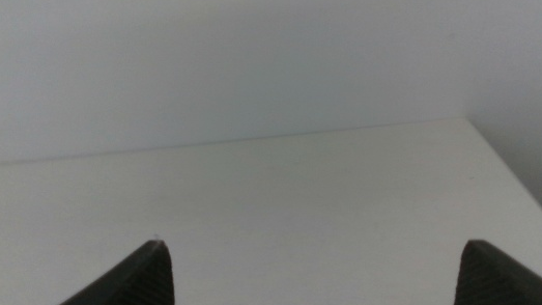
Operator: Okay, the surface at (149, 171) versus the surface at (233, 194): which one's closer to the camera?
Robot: The surface at (233, 194)
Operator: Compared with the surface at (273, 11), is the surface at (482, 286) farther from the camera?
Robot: Nope
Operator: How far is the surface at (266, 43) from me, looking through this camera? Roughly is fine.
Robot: 610 millimeters
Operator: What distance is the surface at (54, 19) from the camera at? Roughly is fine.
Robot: 602 millimeters
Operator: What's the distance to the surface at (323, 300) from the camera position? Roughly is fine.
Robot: 372 millimeters
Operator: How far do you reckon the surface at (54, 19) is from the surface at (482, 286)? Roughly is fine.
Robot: 624 millimeters
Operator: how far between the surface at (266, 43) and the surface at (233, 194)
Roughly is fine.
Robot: 208 millimeters
